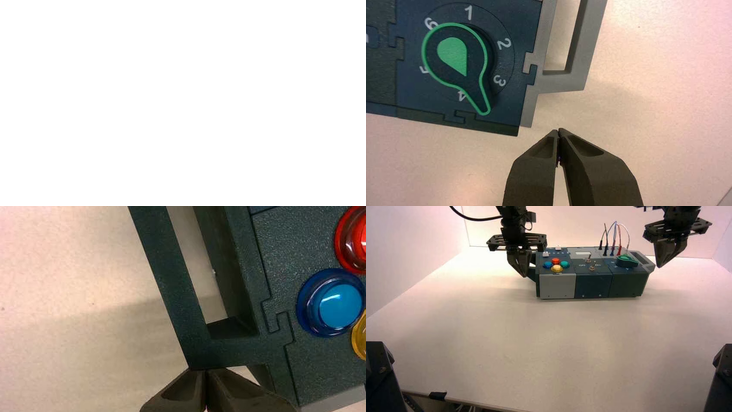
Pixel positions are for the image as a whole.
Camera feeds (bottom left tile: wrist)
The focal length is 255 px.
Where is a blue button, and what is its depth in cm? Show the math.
Pixel: (332, 303)
Endpoints: (312, 334), (347, 271)
Size in pixels = √((347 - 312)² + (334 - 271)²) = 72 px
Actual size ≈ 3.2 cm
Distance = focal length × actual size / size in pixels = 255 × 3.2 / 72 = 11.3 cm
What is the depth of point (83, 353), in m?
0.204
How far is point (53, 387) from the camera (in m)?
0.209
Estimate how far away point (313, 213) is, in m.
0.108
